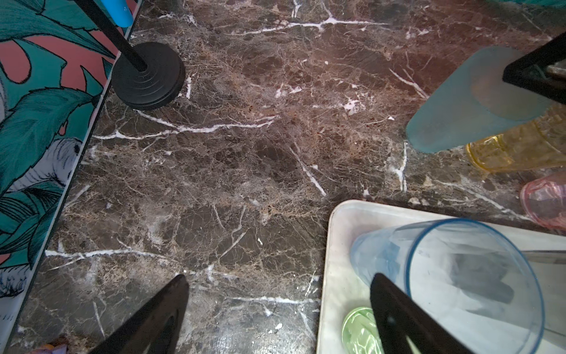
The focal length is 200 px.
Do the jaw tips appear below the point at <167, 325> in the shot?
No.
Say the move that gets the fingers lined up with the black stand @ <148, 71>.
Relative to where the gripper currently aims, the black stand @ <148, 71> lies 20.2 cm to the left and 7.8 cm up.
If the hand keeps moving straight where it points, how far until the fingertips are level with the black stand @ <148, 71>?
The approach depth from the fingertips to the black stand @ <148, 71> is about 28.0 cm.
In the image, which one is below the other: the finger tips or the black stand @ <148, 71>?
In the image, the finger tips are below the black stand @ <148, 71>.
